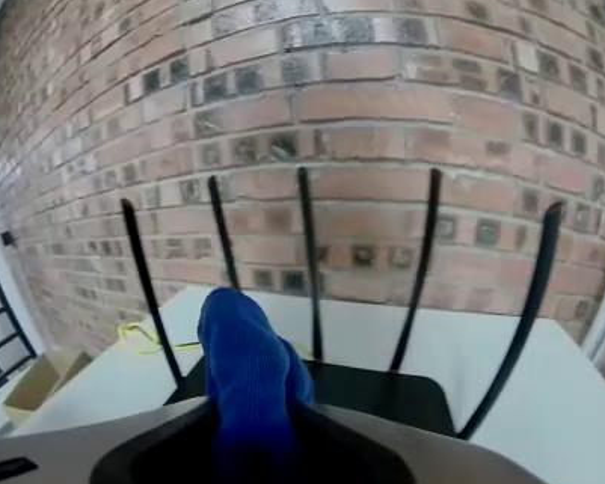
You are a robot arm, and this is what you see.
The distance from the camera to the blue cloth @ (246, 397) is seven centimetres.
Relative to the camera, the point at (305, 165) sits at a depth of thirty-nine centimetres.
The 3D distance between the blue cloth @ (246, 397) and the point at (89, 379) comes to thirty-four centimetres.
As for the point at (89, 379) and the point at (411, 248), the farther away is the point at (411, 248).
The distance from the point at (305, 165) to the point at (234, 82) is twenty centimetres.
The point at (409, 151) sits thirty-six centimetres from the camera.
